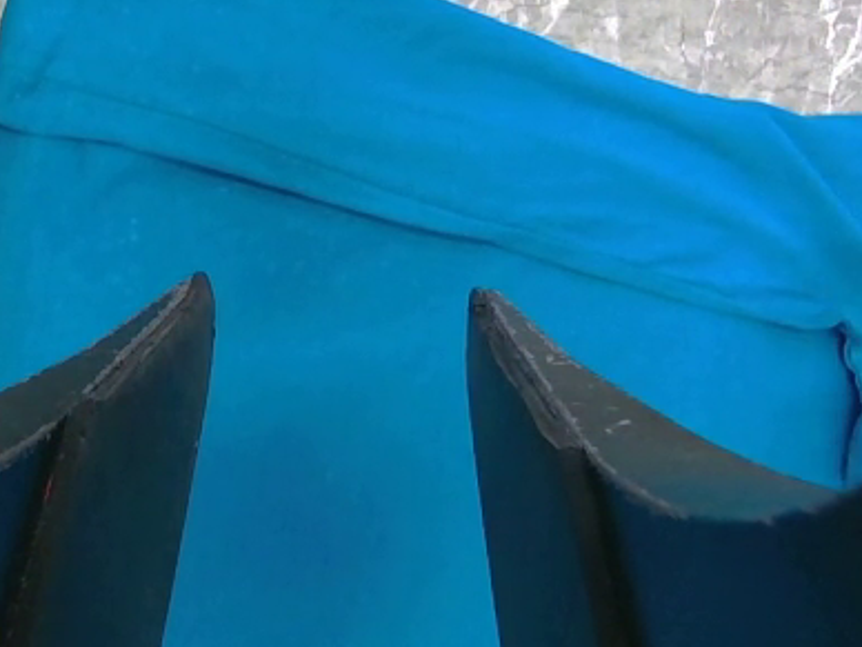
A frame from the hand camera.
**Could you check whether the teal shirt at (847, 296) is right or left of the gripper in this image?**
right

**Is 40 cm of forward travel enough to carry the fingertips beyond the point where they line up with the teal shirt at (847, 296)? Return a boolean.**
true

